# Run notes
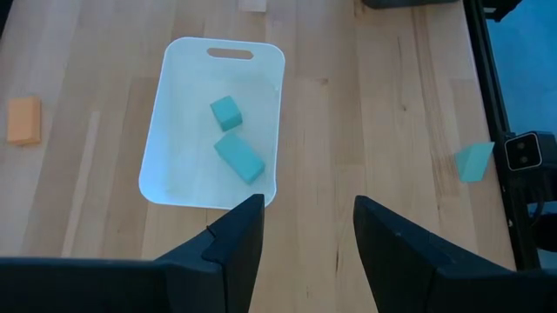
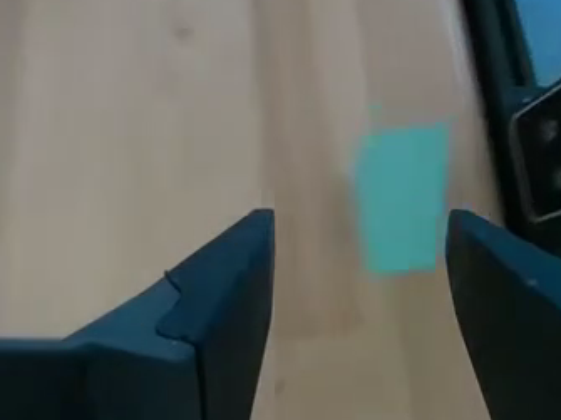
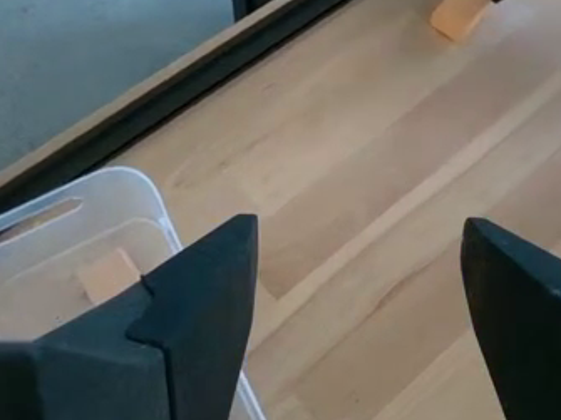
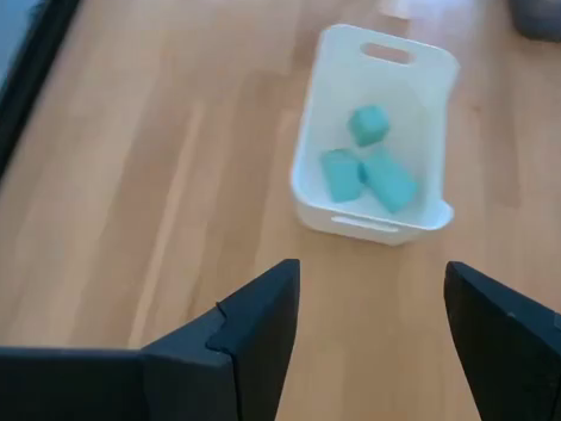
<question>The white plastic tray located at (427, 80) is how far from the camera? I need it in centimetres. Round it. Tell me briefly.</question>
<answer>The depth is 43 cm.</answer>
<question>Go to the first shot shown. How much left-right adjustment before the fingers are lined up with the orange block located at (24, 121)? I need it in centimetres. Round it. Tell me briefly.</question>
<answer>Estimate: 35 cm left.</answer>
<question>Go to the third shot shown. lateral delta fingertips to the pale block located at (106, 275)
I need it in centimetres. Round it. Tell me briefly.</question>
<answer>14 cm left, roughly.</answer>
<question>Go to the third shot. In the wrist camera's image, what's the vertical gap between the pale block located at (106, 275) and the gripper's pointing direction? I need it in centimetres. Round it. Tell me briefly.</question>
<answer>Around 13 cm down, I think.</answer>
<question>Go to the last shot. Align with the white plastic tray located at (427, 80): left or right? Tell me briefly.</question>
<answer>Hmm, right.</answer>
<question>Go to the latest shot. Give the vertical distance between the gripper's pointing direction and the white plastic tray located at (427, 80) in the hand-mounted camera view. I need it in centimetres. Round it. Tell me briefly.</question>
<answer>4 cm up relative to the gripper axis.</answer>
